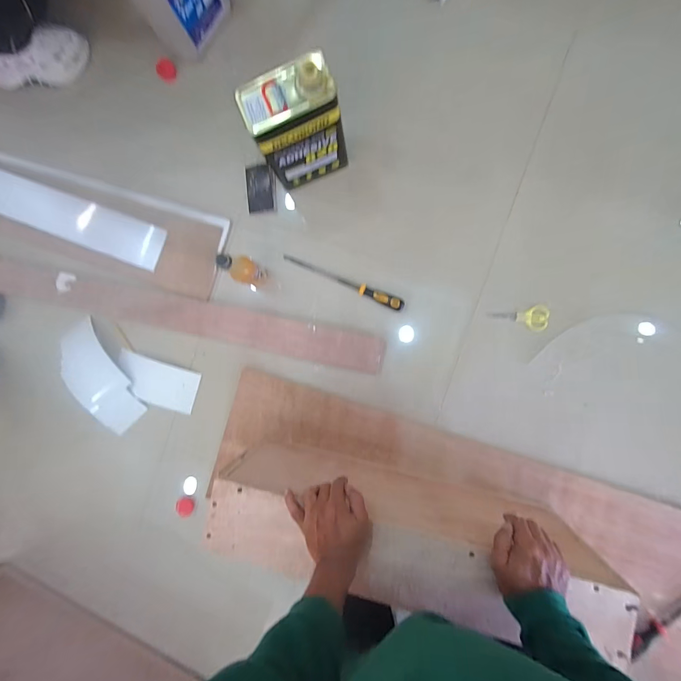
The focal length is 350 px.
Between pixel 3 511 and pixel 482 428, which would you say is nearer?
pixel 482 428

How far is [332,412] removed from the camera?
0.805 metres

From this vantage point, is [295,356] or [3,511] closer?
[295,356]

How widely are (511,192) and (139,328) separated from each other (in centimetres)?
92.9

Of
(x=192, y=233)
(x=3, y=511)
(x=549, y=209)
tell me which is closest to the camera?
(x=549, y=209)

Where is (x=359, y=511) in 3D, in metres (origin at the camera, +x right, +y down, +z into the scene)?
(0.028, 0.257, 0.523)

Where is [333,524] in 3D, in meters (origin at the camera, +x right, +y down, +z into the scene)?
(-0.011, 0.268, 0.509)

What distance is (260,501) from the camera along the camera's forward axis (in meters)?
0.558

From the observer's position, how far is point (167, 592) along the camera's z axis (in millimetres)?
829

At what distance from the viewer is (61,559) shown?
0.852m

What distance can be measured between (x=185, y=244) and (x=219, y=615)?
893 mm

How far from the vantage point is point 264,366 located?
825 millimetres

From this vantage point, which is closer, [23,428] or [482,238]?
[482,238]

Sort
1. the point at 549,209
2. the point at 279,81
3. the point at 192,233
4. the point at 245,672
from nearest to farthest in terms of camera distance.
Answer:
1. the point at 245,672
2. the point at 279,81
3. the point at 549,209
4. the point at 192,233

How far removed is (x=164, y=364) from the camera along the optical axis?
0.859 meters

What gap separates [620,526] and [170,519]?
3.282 feet

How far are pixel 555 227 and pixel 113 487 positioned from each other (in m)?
1.245

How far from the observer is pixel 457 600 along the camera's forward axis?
52.0 cm

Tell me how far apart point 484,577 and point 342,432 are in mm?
379

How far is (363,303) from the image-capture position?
791 mm

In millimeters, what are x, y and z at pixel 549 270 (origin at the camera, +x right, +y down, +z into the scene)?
(466, -155, 779)

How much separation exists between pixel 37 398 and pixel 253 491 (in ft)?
2.700

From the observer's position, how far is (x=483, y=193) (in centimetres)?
79.4
